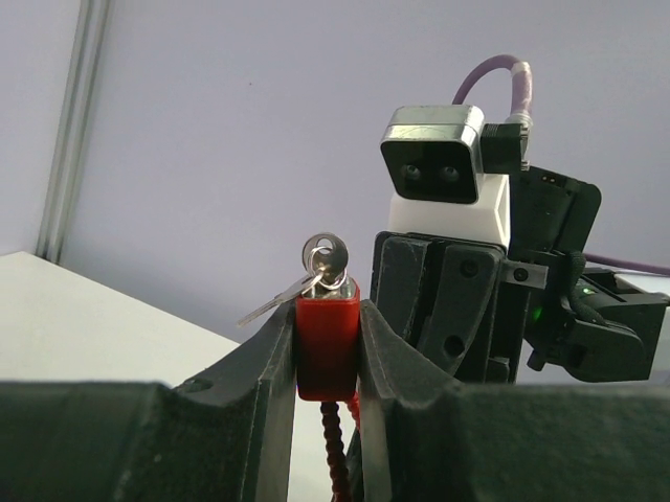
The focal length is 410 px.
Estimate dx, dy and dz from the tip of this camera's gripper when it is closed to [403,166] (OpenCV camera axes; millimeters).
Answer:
(34, -60, 37)

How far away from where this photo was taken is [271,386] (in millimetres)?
79

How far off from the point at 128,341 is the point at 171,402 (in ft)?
1.916

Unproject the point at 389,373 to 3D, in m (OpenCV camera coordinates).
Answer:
(0.011, 0.024, 0.082)

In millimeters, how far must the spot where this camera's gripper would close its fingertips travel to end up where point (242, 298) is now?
561

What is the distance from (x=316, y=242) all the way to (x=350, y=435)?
1.577 feet

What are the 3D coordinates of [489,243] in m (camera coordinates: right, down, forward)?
(0.070, -0.006, 0.186)

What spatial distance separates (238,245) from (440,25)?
1.437 ft

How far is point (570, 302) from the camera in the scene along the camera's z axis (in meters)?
0.237

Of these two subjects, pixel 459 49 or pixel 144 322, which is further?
pixel 144 322

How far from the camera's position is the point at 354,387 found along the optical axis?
0.114 meters

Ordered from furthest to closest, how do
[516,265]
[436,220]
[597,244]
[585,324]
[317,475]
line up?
[597,244], [317,475], [585,324], [436,220], [516,265]

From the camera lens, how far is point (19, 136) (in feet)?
1.875

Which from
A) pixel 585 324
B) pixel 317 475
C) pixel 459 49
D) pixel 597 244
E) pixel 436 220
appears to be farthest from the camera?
pixel 597 244

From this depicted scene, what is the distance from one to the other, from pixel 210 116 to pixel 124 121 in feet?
0.478

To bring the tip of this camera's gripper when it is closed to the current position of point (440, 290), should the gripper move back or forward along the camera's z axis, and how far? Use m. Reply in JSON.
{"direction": "forward", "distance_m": 0.021}

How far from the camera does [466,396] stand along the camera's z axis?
36 mm

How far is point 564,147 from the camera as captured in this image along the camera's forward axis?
0.566 meters

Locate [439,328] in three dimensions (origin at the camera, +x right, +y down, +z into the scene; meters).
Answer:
(0.042, 0.030, 0.168)

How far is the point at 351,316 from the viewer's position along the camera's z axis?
0.112 meters

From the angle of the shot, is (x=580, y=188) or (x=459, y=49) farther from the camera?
(x=459, y=49)

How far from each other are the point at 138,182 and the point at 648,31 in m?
0.758

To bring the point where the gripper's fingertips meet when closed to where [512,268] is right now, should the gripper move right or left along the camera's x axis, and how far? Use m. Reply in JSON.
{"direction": "right", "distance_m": 0.080}

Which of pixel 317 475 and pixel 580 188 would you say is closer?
pixel 580 188

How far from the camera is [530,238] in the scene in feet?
0.764

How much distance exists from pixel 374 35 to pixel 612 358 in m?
0.505

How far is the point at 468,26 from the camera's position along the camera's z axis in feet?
1.786
